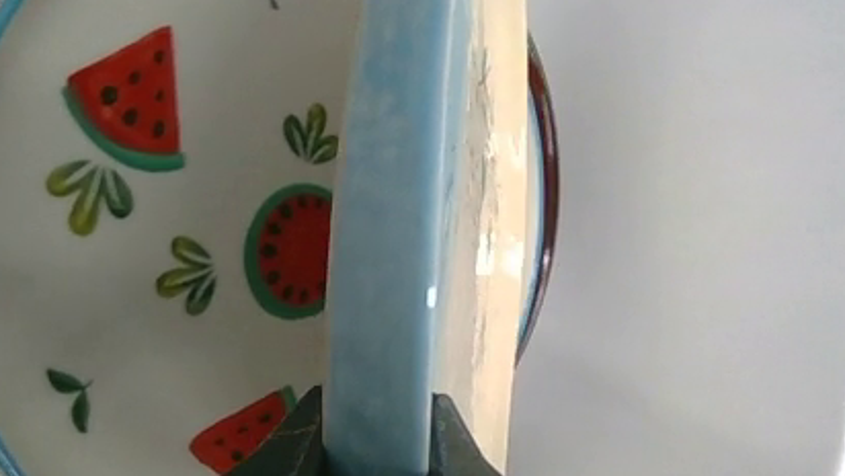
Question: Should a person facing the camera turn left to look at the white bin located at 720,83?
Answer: Yes.

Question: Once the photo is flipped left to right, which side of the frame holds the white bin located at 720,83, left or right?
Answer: Left.

